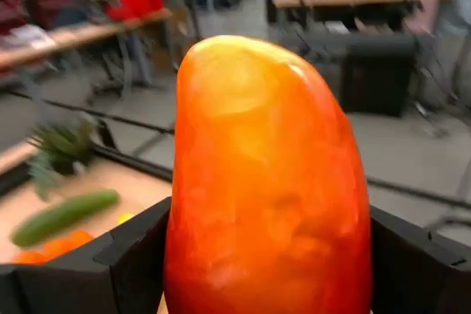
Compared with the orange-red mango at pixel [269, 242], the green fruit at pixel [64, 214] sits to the left in the photo.
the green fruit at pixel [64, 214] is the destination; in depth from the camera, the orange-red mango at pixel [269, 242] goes farther
